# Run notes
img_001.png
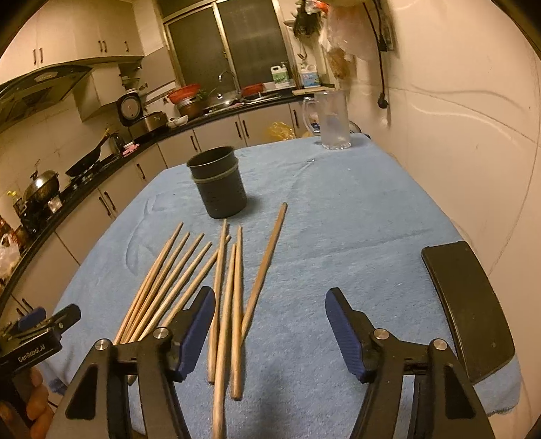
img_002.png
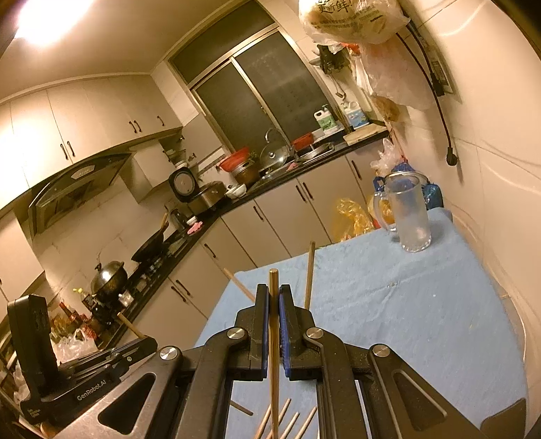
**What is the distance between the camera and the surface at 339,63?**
~118.2 centimeters

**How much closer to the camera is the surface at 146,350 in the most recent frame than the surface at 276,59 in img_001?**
146.9 centimeters

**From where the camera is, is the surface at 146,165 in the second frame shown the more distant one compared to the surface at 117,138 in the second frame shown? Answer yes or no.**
Yes

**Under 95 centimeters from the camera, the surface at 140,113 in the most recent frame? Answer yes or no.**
No

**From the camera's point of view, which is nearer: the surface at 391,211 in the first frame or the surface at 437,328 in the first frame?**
The surface at 437,328 in the first frame

